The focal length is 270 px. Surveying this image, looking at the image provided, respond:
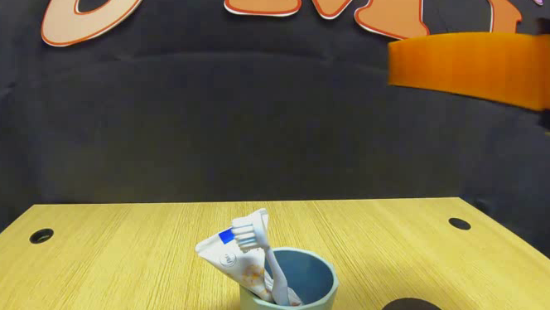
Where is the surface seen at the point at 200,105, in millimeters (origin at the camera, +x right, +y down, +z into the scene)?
(-129, -102, 447)

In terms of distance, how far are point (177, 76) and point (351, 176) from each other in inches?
16.03

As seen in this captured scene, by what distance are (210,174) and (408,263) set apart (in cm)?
39.9

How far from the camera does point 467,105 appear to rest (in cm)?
48.6

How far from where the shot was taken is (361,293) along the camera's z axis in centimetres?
27.0

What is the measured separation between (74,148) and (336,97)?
535 mm

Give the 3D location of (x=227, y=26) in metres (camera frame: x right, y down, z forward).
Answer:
(-0.081, -0.249, 0.392)

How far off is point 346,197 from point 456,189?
1.097ft

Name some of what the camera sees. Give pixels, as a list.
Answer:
- toothpaste [238, 260]

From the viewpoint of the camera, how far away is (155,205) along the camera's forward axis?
0.511 metres

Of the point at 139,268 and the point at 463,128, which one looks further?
the point at 463,128

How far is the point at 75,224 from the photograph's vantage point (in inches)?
15.95

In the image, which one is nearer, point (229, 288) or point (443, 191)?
point (229, 288)

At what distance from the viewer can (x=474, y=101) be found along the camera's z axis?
1.581 feet

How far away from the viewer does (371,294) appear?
268 mm

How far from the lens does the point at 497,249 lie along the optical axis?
1.188 feet

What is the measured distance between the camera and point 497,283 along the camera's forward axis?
260 mm

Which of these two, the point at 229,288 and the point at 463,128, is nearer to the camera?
the point at 229,288
